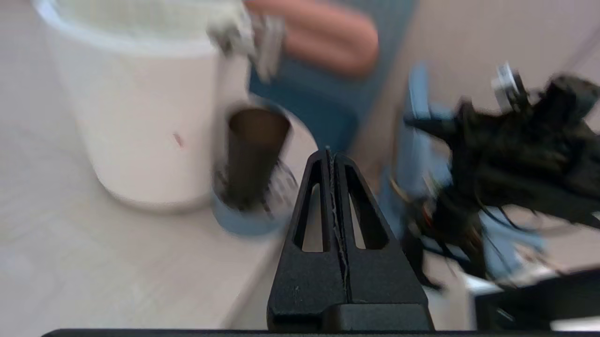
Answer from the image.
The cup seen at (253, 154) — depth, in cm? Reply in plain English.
In this image, the depth of the cup seen at (253, 154) is roughly 33.6 cm.

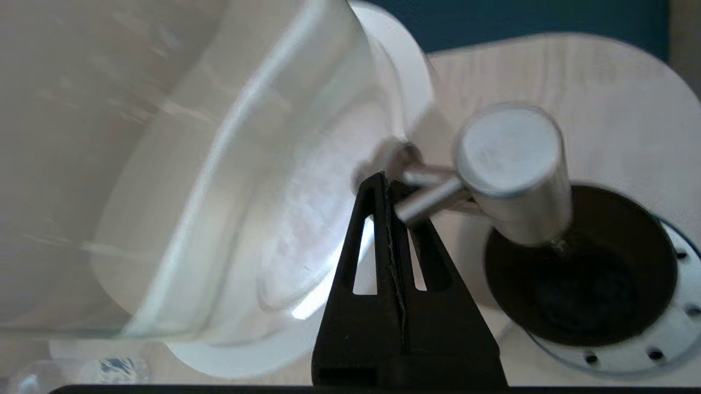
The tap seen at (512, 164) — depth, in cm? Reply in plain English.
In this image, the depth of the tap seen at (512, 164) is roughly 8.1 cm.

